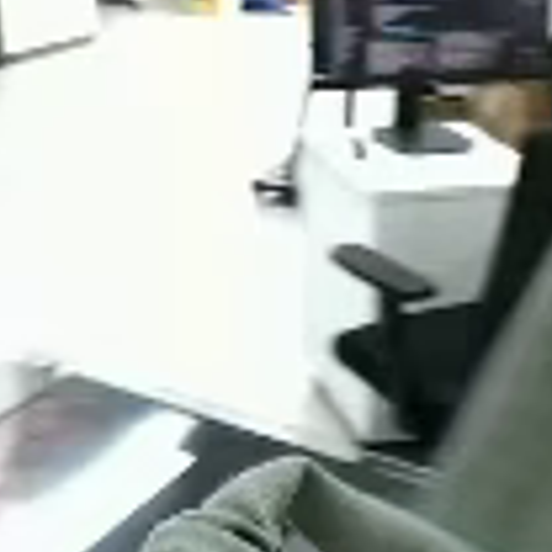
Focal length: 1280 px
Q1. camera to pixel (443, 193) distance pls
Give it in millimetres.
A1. Around 2546 millimetres.

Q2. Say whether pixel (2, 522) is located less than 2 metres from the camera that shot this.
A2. Yes

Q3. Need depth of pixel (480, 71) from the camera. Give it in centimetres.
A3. Roughly 255 centimetres.

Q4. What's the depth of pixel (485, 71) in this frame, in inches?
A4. Roughly 101 inches from the viewpoint.

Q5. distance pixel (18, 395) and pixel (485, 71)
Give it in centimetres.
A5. About 142 centimetres, straight-line.

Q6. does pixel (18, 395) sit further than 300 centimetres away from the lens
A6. No

